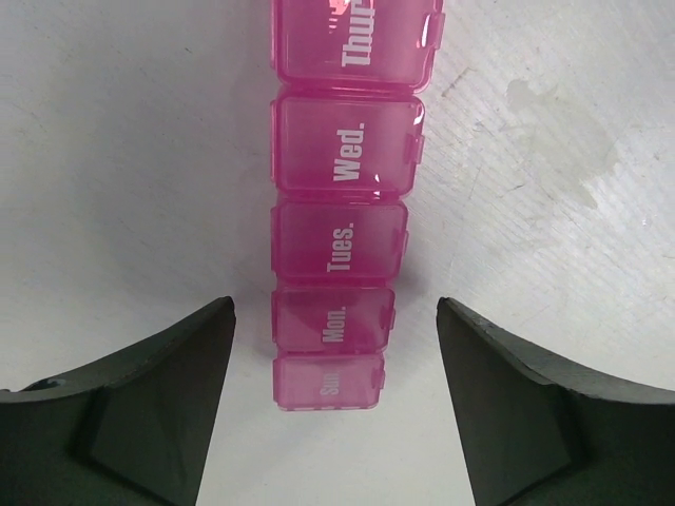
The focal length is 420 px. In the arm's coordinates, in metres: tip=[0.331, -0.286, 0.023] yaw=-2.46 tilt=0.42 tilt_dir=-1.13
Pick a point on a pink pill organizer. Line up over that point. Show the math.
Pink pill organizer: pixel (357, 44)
Spot straight below the gripper: (335, 307)
Gap right in the picture: about 0.005 m
Gap up in the picture: about 0.084 m
Picture right, in the arm's axes = (cos(yaw), sin(yaw)) = (cos(-2.46), sin(-2.46)) = (-0.777, -0.630)
Picture up, in the arm's axes = (-sin(yaw), cos(yaw)) = (0.630, -0.777)
Move = gap right * picture right + gap up * picture up = 0.005 * (-0.777, -0.630) + 0.084 * (0.630, -0.777) = (0.049, -0.068) m
New position = tip + move = (0.331, -0.286) + (0.049, -0.068) = (0.380, -0.354) m
Length of the move = sqrt(0.049^2 + (-0.068)^2) = 0.084 m
Lined up already (within 0.02 m)? 0.084 >= 0.02, so no
